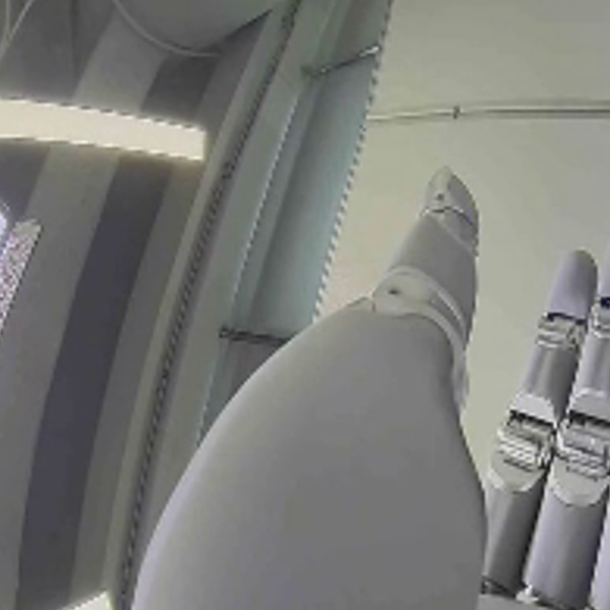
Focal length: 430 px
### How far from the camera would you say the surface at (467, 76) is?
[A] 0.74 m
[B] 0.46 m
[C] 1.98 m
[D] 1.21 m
[D] 1.21 m

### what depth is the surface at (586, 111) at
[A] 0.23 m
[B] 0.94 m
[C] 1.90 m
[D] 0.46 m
[B] 0.94 m

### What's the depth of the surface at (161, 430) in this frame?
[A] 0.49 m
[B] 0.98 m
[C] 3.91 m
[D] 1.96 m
[D] 1.96 m

